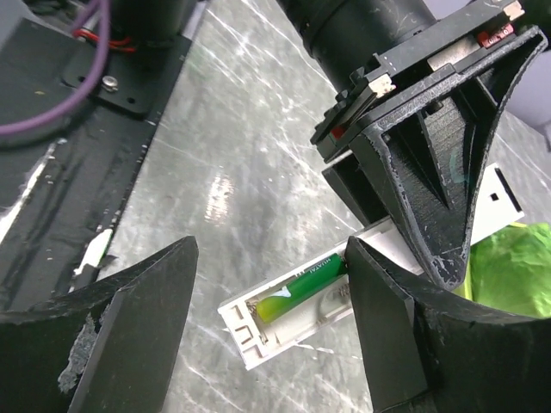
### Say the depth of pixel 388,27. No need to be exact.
I'd estimate 148mm.

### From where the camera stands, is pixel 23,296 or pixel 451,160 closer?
Pixel 451,160.

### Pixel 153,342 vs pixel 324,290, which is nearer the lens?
Closer: pixel 153,342

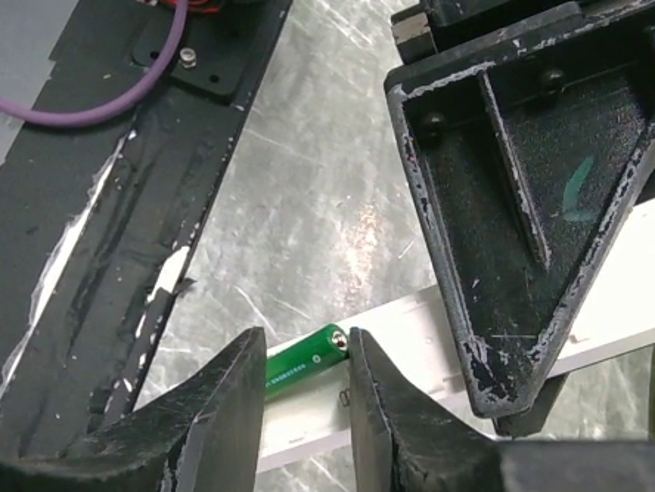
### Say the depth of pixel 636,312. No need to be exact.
I'd estimate 130mm.

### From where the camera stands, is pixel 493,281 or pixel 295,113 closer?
Pixel 493,281.

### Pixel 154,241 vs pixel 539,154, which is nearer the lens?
Closer: pixel 539,154

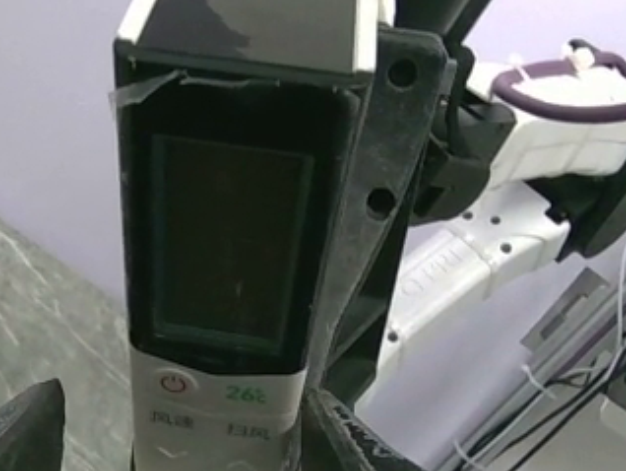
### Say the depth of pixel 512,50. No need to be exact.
I'd estimate 752mm.

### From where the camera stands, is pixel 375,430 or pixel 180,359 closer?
Pixel 180,359.

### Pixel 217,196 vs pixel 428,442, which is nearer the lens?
Closer: pixel 217,196

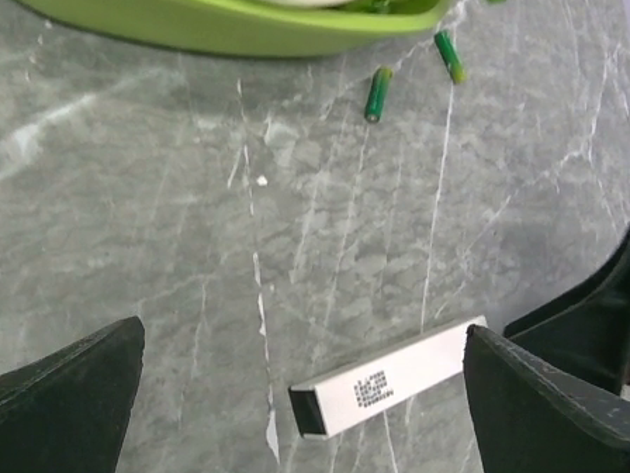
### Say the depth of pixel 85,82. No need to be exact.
I'd estimate 270mm.

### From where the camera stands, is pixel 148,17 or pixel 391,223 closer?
Pixel 148,17.

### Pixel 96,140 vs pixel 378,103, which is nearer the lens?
Closer: pixel 96,140

